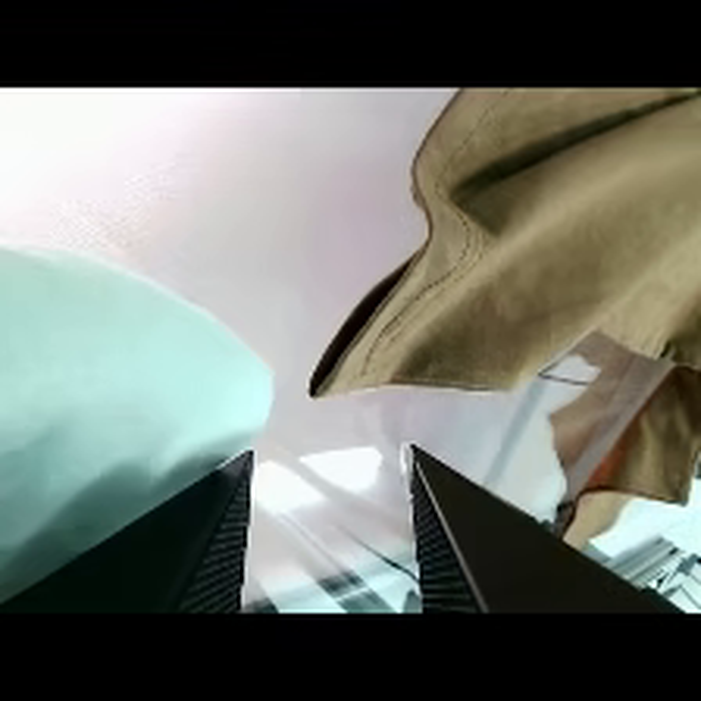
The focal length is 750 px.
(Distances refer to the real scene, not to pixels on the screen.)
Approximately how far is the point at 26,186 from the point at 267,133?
0.184ft

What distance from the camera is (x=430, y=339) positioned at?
0.261 m

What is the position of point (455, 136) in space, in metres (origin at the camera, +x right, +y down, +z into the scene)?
(0.037, -0.066, 0.217)

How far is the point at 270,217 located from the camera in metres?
0.184

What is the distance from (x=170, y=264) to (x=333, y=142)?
51 mm

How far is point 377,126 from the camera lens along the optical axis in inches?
7.61

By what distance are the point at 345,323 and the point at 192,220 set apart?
0.231 ft

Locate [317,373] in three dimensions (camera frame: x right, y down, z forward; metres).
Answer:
(-0.003, 0.003, 0.229)

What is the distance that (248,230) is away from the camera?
0.596 feet

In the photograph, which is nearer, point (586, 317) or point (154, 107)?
point (154, 107)

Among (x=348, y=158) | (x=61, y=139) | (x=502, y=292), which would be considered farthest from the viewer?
(x=502, y=292)

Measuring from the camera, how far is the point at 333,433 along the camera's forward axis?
253 millimetres

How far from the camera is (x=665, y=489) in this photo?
0.488 meters

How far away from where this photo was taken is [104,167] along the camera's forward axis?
148 mm

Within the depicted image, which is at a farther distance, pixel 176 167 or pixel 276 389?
pixel 276 389

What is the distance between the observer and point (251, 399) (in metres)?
0.210

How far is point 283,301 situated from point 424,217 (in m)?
0.054

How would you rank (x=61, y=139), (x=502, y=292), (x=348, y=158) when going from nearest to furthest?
(x=61, y=139)
(x=348, y=158)
(x=502, y=292)

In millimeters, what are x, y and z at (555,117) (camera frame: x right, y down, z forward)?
(73, -79, 241)

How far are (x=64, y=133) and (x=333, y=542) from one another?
0.656 feet

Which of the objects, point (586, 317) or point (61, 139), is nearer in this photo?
point (61, 139)

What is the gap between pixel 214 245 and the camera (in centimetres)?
17.7

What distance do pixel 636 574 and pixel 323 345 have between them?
0.712m
